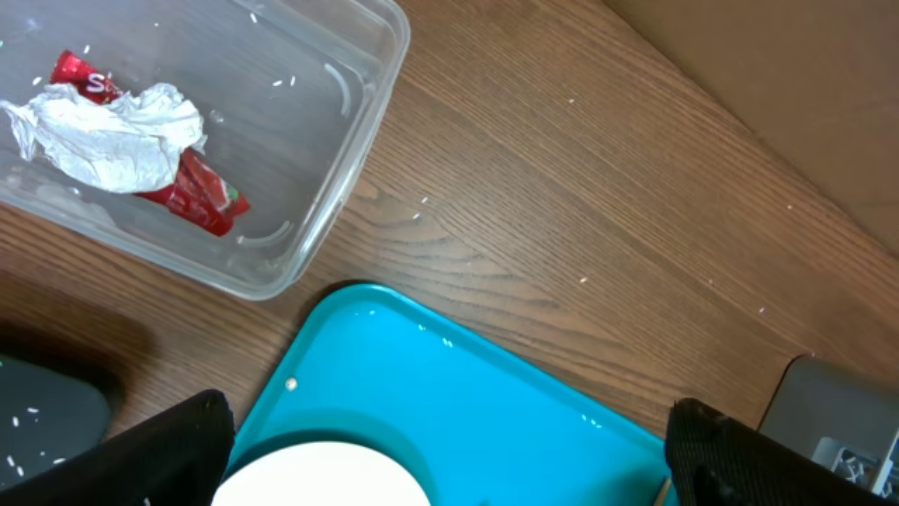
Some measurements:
[request] How far are you from the white tissue? Measure from the fingertips. Give it in centimeters. No need to be exact. Answer in JSON.
[reply] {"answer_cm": 28}
[request] am i left of the red wrapper seen at (x=198, y=197)
Answer in JSON.
[reply] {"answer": false}
[request] Still short of the red wrapper seen at (x=198, y=197) after the jaws advance 30 centimeters straight ahead? Answer in JSON.
[reply] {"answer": false}
